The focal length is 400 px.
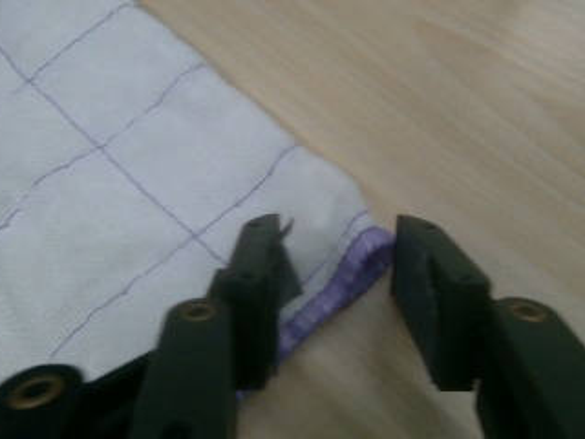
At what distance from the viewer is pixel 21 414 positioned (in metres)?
0.05

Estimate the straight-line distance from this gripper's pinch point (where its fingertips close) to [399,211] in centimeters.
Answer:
2.7

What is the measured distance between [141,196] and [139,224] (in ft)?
0.04

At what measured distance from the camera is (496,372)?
0.06 m

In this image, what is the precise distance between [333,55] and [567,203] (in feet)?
0.30

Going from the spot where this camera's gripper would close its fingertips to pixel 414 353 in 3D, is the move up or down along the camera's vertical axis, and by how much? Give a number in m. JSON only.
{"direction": "down", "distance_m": 0.028}

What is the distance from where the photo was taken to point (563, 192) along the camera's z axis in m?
0.12

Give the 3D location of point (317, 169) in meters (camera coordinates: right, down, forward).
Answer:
(0.008, -0.016, 0.129)

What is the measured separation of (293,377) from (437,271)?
55mm

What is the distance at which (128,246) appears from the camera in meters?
0.12

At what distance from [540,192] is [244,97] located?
103 millimetres

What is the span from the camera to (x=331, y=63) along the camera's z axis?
0.15 metres

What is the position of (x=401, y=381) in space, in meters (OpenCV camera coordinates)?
(0.029, 0.043, 0.105)

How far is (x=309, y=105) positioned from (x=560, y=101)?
0.09 metres

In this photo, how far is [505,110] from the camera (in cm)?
13.2

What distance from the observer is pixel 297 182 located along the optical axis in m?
0.12

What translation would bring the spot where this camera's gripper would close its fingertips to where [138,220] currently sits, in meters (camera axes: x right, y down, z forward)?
(-0.060, -0.008, 0.015)

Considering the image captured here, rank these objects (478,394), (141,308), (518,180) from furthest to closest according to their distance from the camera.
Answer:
(518,180) → (141,308) → (478,394)

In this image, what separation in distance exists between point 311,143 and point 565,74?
0.301 feet

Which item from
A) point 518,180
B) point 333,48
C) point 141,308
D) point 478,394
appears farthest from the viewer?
point 333,48

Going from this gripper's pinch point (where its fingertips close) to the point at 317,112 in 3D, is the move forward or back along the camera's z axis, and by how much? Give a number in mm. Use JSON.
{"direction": "forward", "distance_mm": 26}

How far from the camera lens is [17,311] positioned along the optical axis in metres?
0.11

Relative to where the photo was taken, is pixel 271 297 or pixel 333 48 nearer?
pixel 271 297

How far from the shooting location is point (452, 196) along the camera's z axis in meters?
0.12

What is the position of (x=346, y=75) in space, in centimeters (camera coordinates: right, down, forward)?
(2.0, -5.2, 14.3)

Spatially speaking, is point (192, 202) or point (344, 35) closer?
point (192, 202)

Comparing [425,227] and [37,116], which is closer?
[425,227]
